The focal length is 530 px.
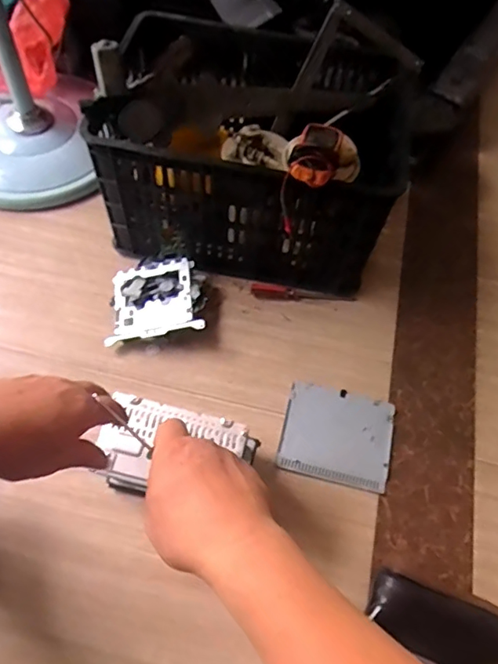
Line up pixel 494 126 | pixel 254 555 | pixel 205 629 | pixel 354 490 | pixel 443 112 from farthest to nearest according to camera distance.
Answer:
pixel 494 126 > pixel 443 112 > pixel 354 490 > pixel 205 629 > pixel 254 555

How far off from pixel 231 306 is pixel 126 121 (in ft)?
1.208

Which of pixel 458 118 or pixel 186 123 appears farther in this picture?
pixel 458 118

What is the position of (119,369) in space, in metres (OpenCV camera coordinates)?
(-0.225, 0.065, 0.919)

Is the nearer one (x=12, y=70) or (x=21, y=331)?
(x=21, y=331)

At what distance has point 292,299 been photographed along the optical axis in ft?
3.338

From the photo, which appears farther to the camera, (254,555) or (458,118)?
(458,118)

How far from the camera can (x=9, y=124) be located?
3.728ft

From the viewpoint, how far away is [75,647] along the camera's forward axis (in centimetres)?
72.4

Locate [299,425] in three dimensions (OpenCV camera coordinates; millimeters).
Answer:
(85, 156, 880)

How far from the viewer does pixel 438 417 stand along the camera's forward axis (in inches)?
35.66

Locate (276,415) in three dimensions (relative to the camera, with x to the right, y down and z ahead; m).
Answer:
(0.046, 0.141, 0.886)

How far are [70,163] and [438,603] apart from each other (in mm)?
1080

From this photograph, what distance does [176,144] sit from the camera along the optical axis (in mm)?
924

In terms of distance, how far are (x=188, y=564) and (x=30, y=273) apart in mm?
797

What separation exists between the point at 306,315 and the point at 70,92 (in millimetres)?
824

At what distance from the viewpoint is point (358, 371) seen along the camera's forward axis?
94.7cm

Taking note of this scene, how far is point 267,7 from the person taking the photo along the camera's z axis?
3.644ft

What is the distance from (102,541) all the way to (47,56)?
1.079m

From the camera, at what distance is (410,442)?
0.875m

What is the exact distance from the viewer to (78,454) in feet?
1.379

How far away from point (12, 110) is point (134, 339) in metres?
0.662

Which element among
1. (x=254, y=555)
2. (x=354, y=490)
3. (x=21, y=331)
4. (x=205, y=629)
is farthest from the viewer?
(x=21, y=331)
